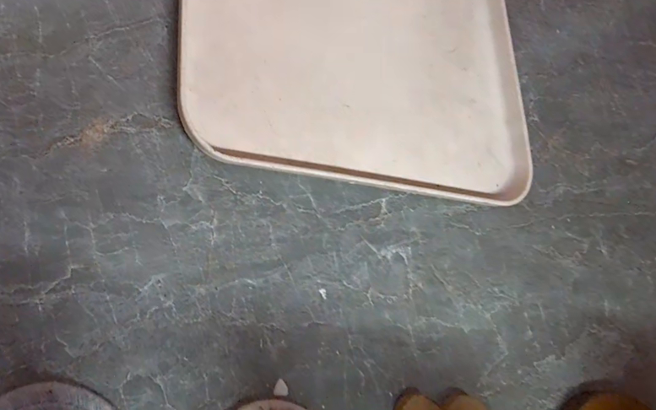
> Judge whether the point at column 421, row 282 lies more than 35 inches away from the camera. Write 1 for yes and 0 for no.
0
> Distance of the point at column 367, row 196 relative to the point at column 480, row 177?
3.9 inches
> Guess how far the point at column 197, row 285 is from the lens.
12.6 inches
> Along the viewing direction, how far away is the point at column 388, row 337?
15.3 inches
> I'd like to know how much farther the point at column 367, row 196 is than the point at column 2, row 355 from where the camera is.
6.0 inches
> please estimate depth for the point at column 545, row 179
19.9 inches
